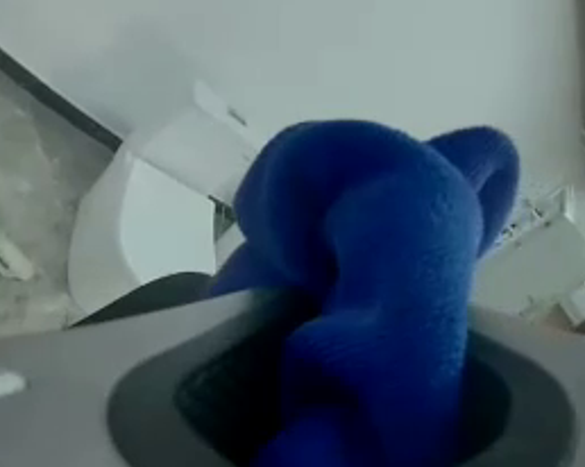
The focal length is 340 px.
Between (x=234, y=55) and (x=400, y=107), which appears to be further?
(x=400, y=107)

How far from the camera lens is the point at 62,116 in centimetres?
137.8

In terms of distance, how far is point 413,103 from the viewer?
167.9 cm

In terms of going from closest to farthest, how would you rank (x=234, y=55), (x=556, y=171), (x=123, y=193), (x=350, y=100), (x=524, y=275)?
1. (x=123, y=193)
2. (x=234, y=55)
3. (x=350, y=100)
4. (x=556, y=171)
5. (x=524, y=275)

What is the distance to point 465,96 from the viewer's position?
1.701 m

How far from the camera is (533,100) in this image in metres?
1.832

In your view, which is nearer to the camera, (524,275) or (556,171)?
(556,171)

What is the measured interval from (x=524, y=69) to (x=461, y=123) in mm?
537

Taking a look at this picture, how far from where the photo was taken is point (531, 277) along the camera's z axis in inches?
137.97

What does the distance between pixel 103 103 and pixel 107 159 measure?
259 mm

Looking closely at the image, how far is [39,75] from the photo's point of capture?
1.239 metres

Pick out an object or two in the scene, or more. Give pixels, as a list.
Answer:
- blue cloth (359, 293)

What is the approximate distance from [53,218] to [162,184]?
0.474 m

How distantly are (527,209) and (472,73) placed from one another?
2.121m

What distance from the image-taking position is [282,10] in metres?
1.181

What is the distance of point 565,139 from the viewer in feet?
7.410

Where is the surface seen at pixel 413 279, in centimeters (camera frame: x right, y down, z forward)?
(2.5, 1.0, 7.1)

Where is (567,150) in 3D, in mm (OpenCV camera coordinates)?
(2423, -581, 2395)
